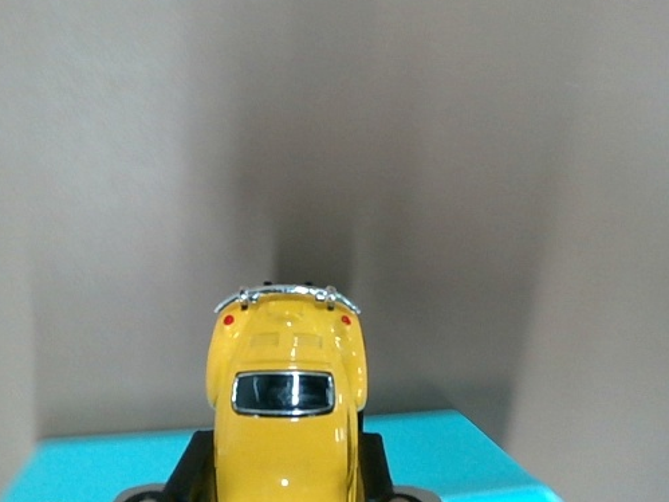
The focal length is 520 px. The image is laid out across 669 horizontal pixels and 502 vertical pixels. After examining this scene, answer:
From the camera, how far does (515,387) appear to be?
39.3 centimetres

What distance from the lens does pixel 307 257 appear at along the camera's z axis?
1.073 feet

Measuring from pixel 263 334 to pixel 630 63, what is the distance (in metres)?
0.33

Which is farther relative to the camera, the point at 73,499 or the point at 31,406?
the point at 31,406

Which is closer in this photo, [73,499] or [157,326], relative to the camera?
[73,499]

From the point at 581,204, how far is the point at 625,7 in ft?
0.42

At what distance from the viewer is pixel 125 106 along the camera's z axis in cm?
28.0

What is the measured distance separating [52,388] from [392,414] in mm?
225

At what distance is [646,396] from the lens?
42.9cm

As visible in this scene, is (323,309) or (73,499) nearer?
(323,309)

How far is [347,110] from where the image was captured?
0.31 meters

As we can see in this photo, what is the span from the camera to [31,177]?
277 millimetres

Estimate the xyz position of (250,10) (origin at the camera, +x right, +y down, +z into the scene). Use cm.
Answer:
(-4.6, -13.1, 28.4)

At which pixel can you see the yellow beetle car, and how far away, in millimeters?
[286, 407], 131 millimeters

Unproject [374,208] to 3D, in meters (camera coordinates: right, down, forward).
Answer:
(0.025, -0.026, 0.330)

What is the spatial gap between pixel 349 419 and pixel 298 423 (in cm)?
1.5

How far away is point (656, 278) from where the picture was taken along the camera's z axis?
1.314 feet

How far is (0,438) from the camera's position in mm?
306
